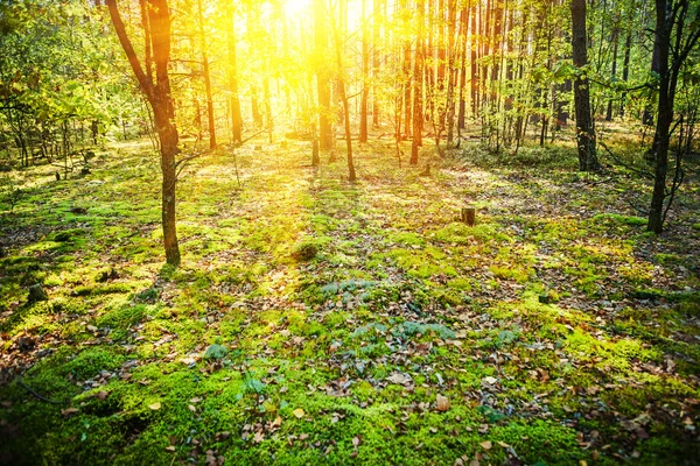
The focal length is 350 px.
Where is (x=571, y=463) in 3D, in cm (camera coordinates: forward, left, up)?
(363, -228, -238)

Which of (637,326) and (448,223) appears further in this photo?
(448,223)

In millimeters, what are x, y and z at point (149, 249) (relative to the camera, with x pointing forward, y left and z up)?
(9500, 5397, -456)

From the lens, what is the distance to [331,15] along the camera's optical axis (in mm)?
13711

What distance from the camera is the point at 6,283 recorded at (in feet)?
24.4

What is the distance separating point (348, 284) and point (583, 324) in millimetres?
4325

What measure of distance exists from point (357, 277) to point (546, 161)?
569 inches

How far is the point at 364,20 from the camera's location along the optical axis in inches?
539

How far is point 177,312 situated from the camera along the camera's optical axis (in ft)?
22.2

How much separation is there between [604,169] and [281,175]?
581 inches

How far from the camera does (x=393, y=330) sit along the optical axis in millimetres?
6117

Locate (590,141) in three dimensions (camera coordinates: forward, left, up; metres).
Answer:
(14.86, -10.16, 3.86)

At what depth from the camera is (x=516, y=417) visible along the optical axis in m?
4.29

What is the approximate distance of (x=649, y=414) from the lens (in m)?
4.04

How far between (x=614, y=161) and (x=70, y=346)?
20.4 m

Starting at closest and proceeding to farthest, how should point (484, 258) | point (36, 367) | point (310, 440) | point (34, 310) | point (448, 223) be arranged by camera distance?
point (310, 440) < point (36, 367) < point (34, 310) < point (484, 258) < point (448, 223)

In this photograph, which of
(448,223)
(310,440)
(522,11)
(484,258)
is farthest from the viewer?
(522,11)

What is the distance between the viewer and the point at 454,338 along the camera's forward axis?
5.90m

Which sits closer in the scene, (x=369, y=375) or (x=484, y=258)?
(x=369, y=375)

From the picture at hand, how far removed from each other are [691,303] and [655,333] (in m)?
1.36

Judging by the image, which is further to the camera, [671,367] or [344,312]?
[344,312]

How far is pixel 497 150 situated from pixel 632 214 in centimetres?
1051

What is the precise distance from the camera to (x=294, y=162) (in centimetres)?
2111
